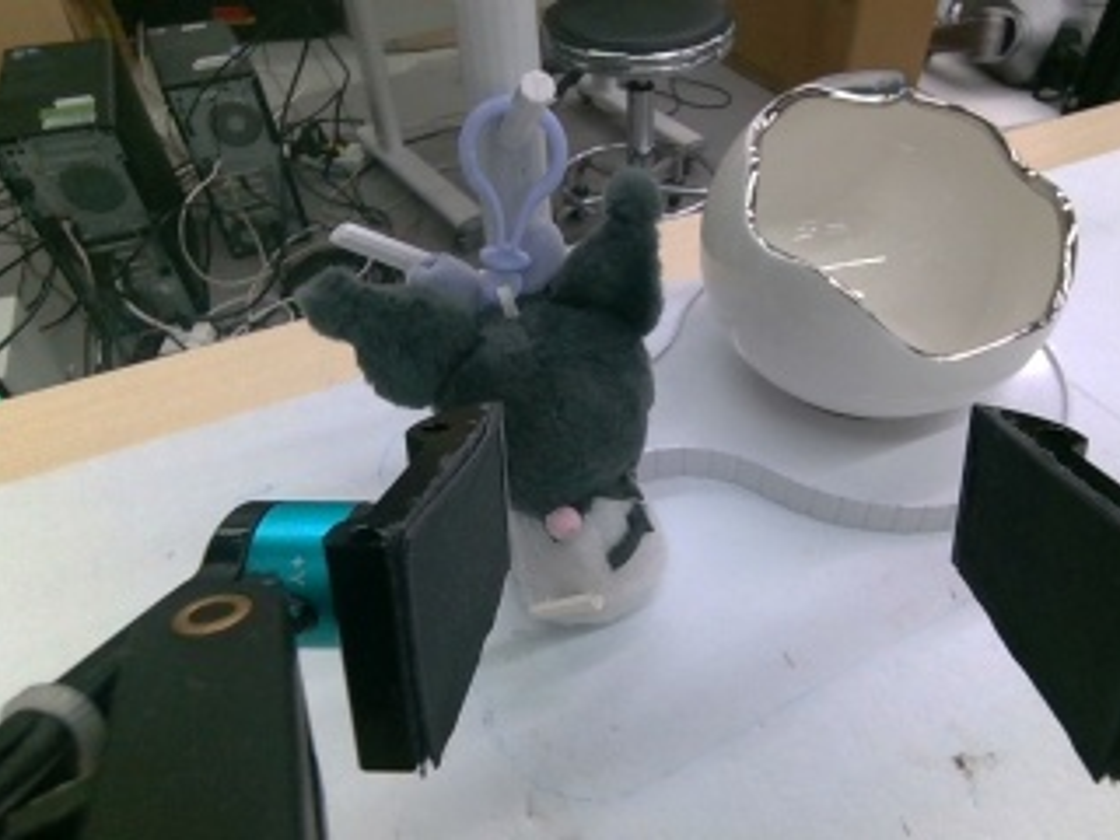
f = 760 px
**I need the width of the white eggshell-shaped bowl at (890, 236). Use inches.**
I'd put it at 5 inches.

**Hey, which is nearer the camera, the white eggshell-shaped bowl at (890, 236) or the plush toy at (551, 358)?**
The plush toy is in front.

